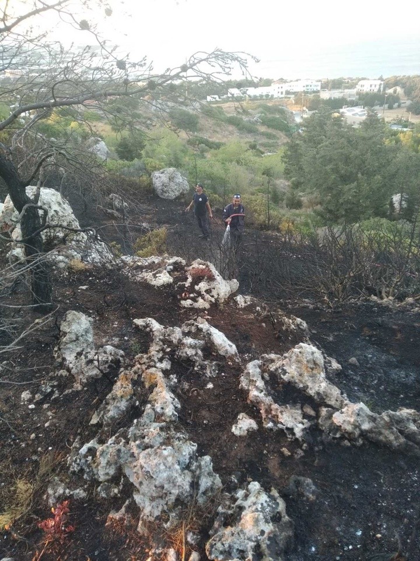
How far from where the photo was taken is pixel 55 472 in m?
2.83

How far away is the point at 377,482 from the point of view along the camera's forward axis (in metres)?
2.74

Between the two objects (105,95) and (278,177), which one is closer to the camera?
(105,95)

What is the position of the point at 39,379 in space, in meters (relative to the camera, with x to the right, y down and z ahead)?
(-1.52, 0.89, 3.34)

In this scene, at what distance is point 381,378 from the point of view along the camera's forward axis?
13.1 feet

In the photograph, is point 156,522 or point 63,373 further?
point 63,373

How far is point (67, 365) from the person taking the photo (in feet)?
12.0

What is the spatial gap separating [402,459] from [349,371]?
1.27 metres

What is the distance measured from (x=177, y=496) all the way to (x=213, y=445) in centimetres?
52

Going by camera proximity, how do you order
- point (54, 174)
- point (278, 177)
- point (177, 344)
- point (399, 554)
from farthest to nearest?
point (278, 177) > point (54, 174) > point (177, 344) > point (399, 554)

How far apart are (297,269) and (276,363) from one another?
283 centimetres

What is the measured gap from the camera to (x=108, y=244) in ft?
13.5

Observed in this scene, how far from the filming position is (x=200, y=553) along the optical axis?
226 centimetres

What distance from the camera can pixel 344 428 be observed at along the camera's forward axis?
3033 mm

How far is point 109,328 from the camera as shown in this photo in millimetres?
4254

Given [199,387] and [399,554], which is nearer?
[399,554]

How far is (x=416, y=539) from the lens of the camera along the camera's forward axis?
2.37m

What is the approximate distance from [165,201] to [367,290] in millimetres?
8271

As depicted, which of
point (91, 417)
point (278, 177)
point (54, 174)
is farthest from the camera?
point (278, 177)

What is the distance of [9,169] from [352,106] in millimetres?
62418

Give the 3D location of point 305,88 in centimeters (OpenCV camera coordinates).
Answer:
(1965, -3959, 7712)

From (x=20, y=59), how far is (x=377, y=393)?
17.1ft

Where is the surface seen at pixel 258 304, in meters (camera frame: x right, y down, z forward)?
(0.64, 0.32, 4.98)
